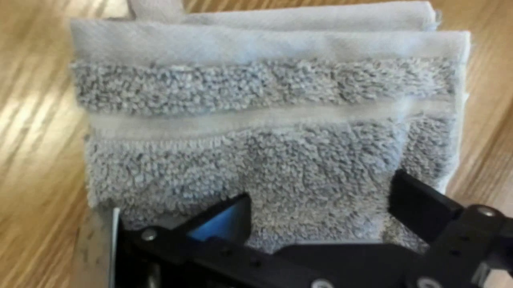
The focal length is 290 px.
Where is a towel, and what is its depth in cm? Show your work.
Position in the image: (280, 156)
Edge pixels: (90, 125), (462, 127)
Size in pixels = sqrt((462 - 90)^2 + (127 - 125)^2) = 372 px
True size: about 16.6 cm
Distance from the camera = focal length * true size / size in pixels = 290 * 16.6 / 372 = 12.9 cm
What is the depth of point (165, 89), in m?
0.113
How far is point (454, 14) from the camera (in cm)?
14.7
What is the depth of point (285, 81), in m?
0.124
